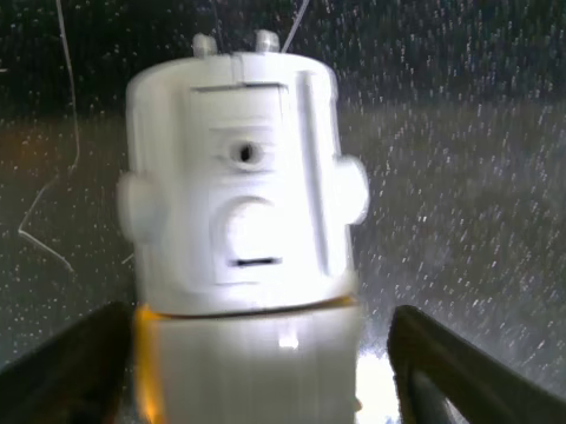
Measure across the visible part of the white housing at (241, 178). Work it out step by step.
Actual size ≈ 4.9 cm
Endpoints: (233, 54), (250, 309)
Size in pixels = √((250 − 233)² + (309 − 54)²) = 256 px
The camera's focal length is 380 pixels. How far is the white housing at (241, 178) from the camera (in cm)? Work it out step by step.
Distance from the camera = focal length × actual size / size in pixels = 380 × 4.9 / 256 = 7.3 cm
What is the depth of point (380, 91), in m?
0.155
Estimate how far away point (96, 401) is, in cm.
6.3
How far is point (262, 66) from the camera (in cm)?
7.4
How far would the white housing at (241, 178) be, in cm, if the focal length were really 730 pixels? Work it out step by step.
Distance from the camera = focal length × actual size / size in pixels = 730 × 4.9 / 256 = 14.0 cm
